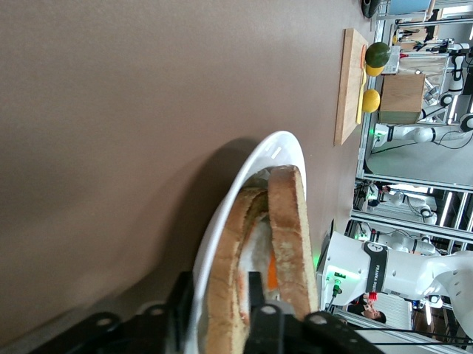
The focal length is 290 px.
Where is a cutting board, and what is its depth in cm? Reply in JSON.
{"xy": [353, 40], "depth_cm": 57.5}
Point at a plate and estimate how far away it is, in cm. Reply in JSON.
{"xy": [279, 150], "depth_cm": 22.6}
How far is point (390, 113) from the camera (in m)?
2.525
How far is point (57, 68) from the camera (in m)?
0.092
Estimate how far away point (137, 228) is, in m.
0.134
